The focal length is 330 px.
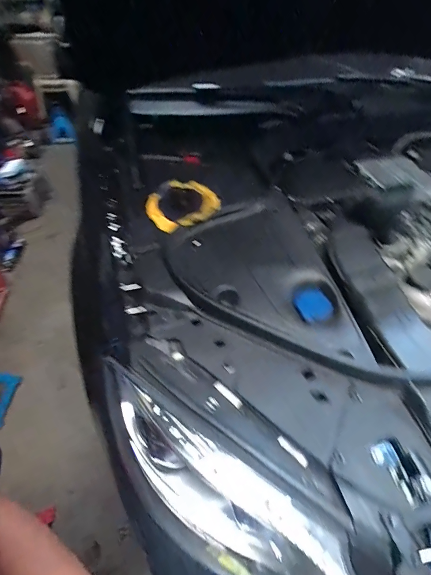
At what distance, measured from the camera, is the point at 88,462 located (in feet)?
4.303

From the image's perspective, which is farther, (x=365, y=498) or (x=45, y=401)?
(x=45, y=401)

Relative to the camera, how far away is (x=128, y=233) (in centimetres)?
79.3

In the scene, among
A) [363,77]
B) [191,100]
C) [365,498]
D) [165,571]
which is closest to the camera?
[365,498]

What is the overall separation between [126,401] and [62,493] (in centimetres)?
95.1

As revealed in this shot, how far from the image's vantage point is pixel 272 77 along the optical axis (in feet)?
4.196

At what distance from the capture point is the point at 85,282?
0.980 m

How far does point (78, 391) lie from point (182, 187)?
1120 millimetres

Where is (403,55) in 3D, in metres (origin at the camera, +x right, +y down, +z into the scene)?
(0.769, -0.947, 1.359)

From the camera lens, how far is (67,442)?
1.377 metres

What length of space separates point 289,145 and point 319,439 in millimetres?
1081

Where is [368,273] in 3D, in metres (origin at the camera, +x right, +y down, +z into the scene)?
(0.349, -0.033, 0.756)

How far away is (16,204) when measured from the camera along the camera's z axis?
242.1 cm

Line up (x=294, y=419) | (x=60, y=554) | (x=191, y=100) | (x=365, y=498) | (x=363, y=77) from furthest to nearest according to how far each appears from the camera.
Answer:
(x=363, y=77) → (x=191, y=100) → (x=294, y=419) → (x=365, y=498) → (x=60, y=554)

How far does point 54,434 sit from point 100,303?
0.847m

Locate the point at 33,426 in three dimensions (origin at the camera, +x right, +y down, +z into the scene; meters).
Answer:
(-0.784, 0.601, 1.436)

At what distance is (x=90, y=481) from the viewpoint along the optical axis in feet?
4.103

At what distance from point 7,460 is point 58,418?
0.230 metres

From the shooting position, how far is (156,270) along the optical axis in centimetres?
73.0

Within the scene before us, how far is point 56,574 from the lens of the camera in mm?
385

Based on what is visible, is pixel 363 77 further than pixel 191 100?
Yes

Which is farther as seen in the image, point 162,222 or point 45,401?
point 45,401

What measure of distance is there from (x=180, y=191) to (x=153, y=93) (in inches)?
21.76
